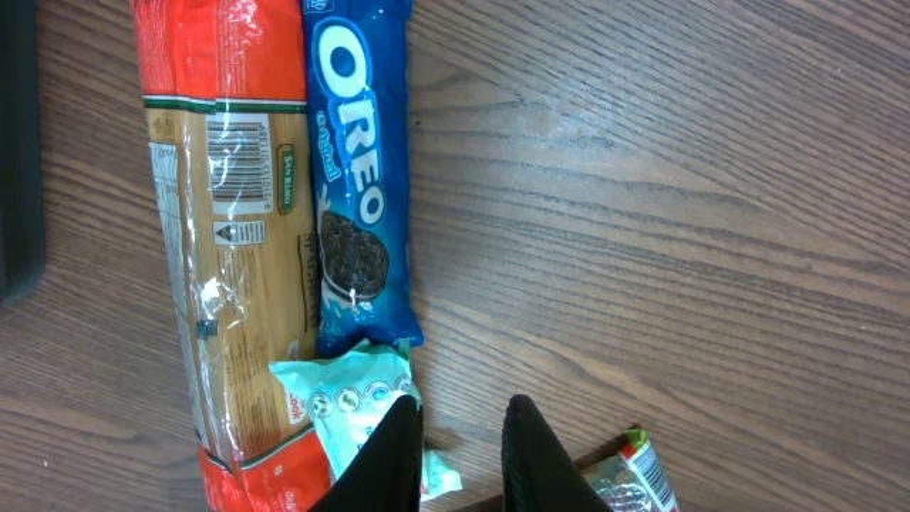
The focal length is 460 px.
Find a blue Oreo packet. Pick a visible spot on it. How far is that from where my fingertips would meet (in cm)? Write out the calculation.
Where the fingertips would meet: pixel (452, 420), depth ≈ 9.5 cm
Blue Oreo packet: pixel (351, 27), depth ≈ 19.5 cm
Ahead = object depth - fingertip depth = 19.5 - 9.5 = 10.0 cm
Right of the fingertips ≈ -4.4 cm
Down from the fingertips ≈ -13.1 cm
Total distance = √(ahead² + right² + down²) = √(10.0² + (-4.4)² + (-13.1)²) = 17.1 cm
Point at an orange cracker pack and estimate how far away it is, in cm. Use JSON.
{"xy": [219, 47], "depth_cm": 18.7}
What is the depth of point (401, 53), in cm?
21.1
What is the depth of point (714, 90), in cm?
23.7
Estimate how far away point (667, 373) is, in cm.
28.6
